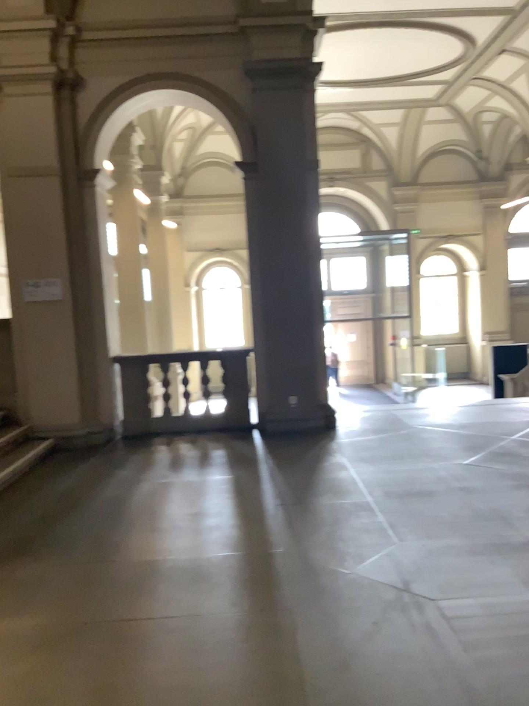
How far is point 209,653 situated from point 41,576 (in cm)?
137

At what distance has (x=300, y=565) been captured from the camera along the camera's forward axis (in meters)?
3.46

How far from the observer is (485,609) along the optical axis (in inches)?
113

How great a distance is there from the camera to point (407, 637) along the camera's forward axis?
268 centimetres

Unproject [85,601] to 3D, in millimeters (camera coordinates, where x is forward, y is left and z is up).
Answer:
(3170, 954, -1371)

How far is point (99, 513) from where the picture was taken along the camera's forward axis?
450cm

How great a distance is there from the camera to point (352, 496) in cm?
457

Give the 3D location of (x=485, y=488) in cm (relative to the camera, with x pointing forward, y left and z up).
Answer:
(454, -170, -110)

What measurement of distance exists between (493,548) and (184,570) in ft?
6.03

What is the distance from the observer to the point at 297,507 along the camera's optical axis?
4410 millimetres

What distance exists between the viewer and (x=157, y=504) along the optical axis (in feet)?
15.2

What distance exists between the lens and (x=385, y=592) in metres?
3.08

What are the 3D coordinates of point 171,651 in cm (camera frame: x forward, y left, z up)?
(268, 42, -138)

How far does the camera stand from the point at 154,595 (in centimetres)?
319
